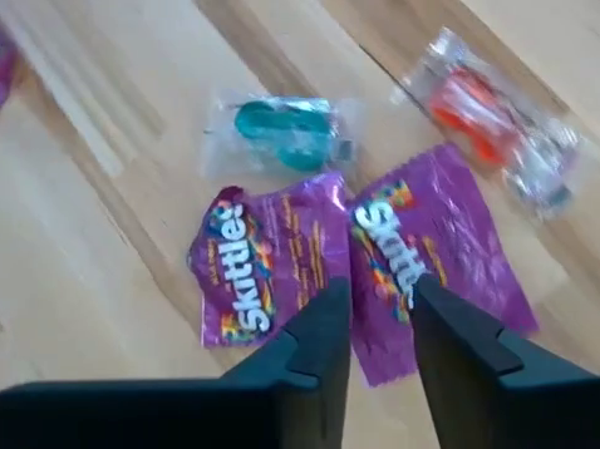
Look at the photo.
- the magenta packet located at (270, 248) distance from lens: 176 mm
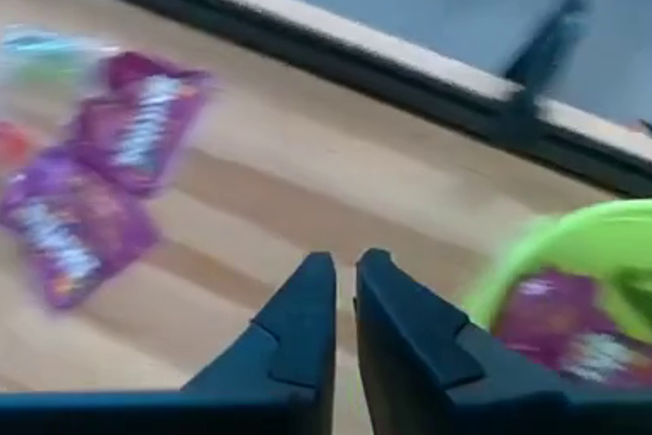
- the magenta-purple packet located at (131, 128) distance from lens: 322 mm
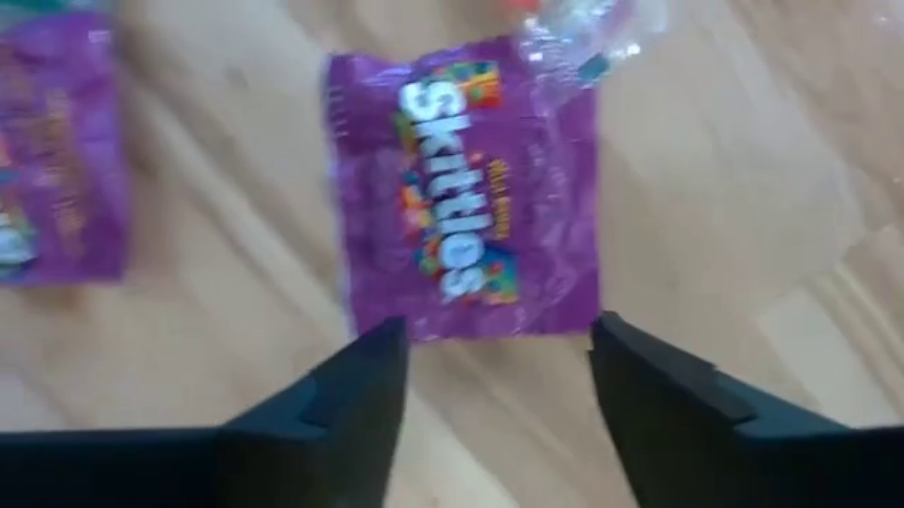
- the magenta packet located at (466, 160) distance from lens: 123 mm
